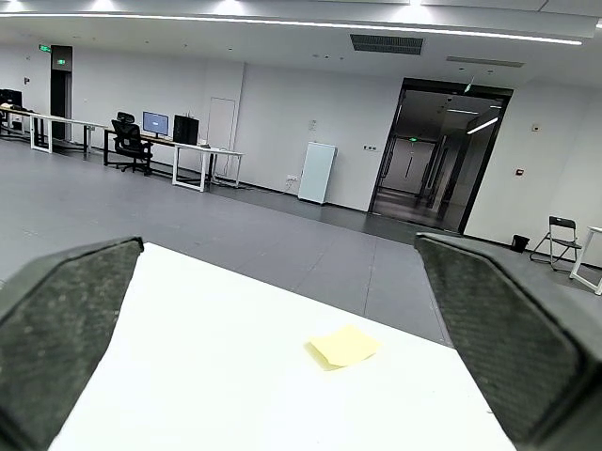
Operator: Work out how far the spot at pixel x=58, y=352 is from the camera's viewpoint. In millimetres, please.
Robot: The spot at pixel x=58, y=352 sits about 65 millimetres away.
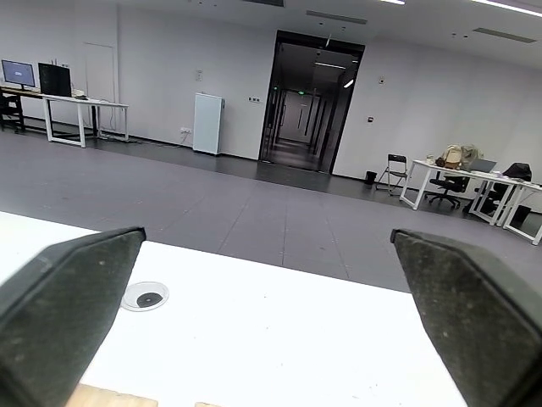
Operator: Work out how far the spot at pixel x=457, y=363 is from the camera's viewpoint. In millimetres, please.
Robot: The spot at pixel x=457, y=363 sits about 70 millimetres away.
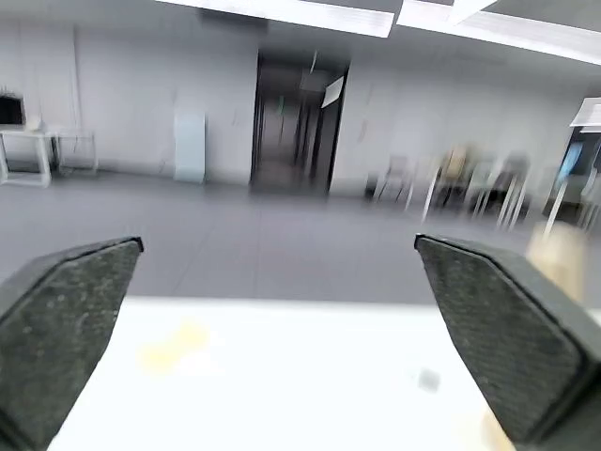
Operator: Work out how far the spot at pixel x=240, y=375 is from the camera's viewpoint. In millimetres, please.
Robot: The spot at pixel x=240, y=375 sits about 350 millimetres away.
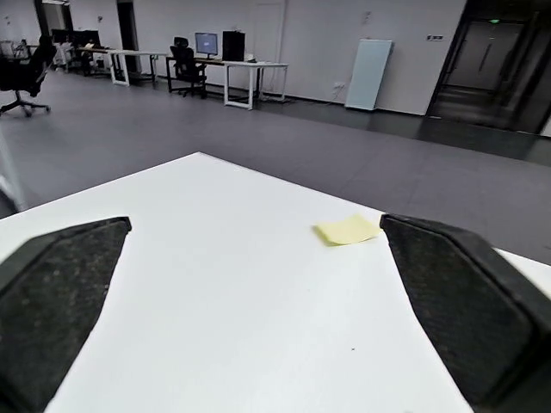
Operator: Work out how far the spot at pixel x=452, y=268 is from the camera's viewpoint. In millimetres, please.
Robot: The spot at pixel x=452, y=268 sits about 64 millimetres away.
